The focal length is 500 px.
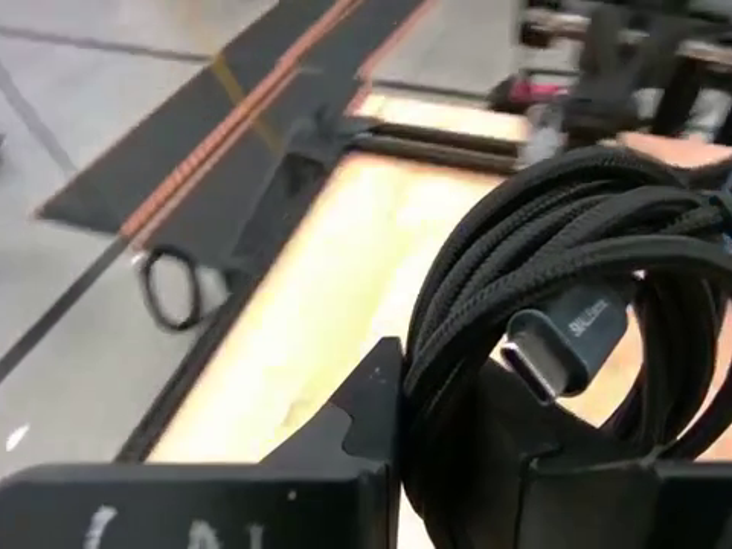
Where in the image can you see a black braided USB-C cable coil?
(586, 319)

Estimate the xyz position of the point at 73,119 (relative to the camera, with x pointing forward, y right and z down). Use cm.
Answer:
(262.0, -153.7, -81.5)

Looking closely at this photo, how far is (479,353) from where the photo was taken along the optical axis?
8.5 cm

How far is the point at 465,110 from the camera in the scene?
2.860 ft

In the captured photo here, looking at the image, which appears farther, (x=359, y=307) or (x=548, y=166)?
(x=359, y=307)

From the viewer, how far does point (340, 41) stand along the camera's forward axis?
300.8 centimetres

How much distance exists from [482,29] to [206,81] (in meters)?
1.679

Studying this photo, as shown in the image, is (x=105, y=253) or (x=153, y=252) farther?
(x=105, y=253)

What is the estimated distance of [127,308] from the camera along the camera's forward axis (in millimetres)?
1761

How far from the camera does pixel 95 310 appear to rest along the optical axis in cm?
176.5

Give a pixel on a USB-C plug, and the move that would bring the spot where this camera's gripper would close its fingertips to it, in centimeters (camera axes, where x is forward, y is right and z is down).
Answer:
(554,343), offset (-2.9, 1.8, -0.9)

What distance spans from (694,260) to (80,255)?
221.6 cm

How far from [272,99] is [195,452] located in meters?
2.381

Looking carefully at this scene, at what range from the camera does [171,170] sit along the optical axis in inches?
88.18

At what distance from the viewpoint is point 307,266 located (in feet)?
2.191

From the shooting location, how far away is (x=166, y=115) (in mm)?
2568

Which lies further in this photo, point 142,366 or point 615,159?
point 142,366

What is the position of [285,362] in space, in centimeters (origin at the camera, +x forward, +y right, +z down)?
(57.0, -9.2, 10.1)

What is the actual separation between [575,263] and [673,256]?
16 millimetres
